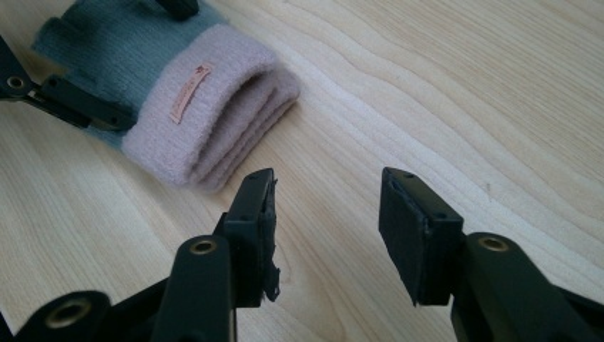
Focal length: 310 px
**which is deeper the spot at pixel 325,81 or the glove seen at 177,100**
the spot at pixel 325,81

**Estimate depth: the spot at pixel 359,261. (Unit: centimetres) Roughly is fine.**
about 15 centimetres

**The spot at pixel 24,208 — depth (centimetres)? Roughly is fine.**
about 17 centimetres

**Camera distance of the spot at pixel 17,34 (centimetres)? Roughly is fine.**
about 21 centimetres

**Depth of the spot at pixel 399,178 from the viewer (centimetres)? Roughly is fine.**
about 9 centimetres

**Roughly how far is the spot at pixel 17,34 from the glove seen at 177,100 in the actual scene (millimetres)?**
about 167 millimetres

